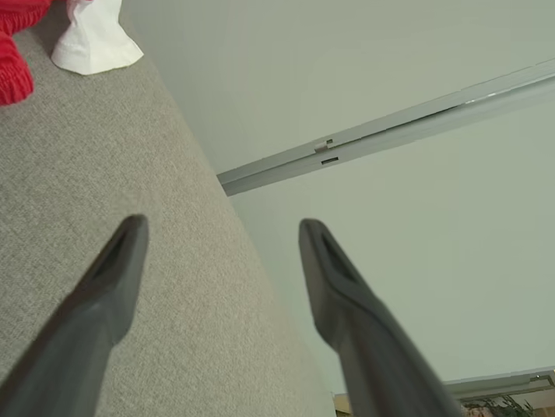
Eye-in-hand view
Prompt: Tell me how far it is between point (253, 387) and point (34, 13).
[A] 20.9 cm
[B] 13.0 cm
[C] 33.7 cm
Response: C

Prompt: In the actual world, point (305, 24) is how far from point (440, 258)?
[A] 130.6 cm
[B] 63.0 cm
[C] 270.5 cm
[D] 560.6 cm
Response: B

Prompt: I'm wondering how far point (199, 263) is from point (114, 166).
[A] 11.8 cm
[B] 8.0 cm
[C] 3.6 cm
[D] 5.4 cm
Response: A

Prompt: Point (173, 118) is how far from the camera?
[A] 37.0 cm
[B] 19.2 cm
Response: A

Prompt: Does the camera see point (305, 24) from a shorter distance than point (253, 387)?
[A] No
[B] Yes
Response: A

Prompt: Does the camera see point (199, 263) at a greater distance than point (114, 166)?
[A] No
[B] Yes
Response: B

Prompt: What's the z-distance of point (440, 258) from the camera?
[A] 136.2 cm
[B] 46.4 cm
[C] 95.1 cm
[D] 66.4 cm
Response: C

